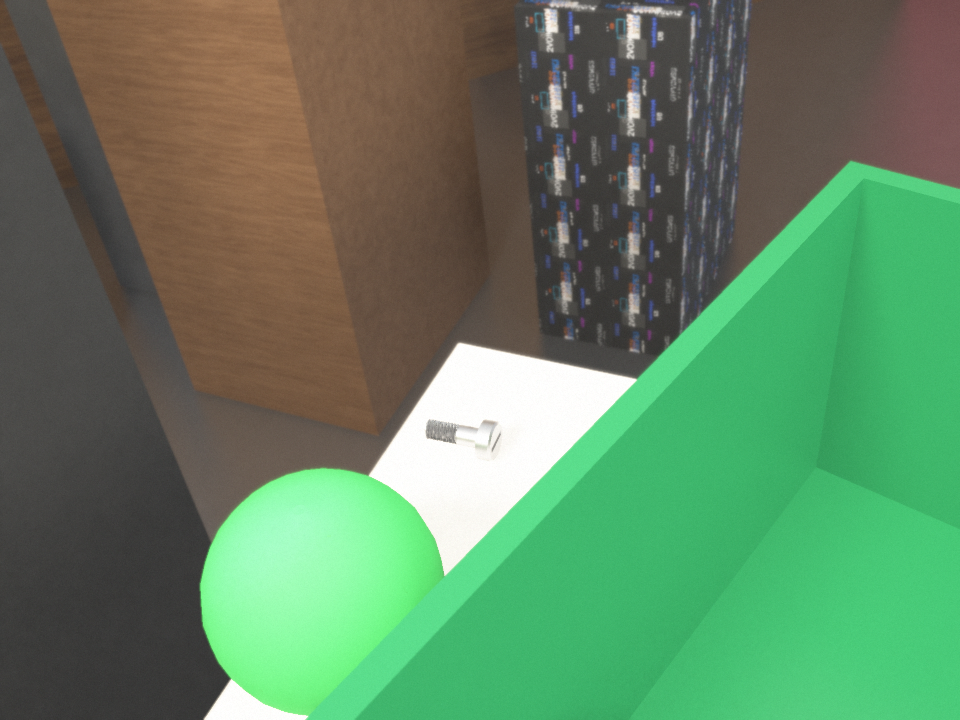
Please tell me the depth of the ball at 312,582 as seen from the camera. Roughly is fine.
0.27 m

How far is it from the bolt at 468,436 over to the surface at 942,470? Roughly is fine.
0.16 m

what depth is the surface at 287,484 at
Roughly is fine.
0.29 m

depth from camera for the bolt at 468,436
Roughly is fine.
0.38 m

What is the direct line distance between the ball at 312,582 and the surface at 646,222? Roughly is fine.
1.43 m

What's the camera depth reading for the surface at 397,66? Roughly is fine.
1.54 m

